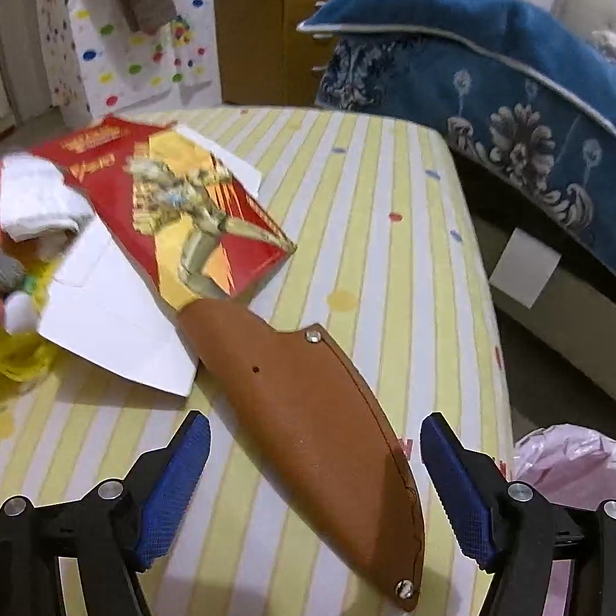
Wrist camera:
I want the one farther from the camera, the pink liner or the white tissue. The pink liner is the farther one.
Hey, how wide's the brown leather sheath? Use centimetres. Around 5.0 cm across.
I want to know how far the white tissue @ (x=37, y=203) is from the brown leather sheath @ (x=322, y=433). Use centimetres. Around 16.6 cm, point to point.
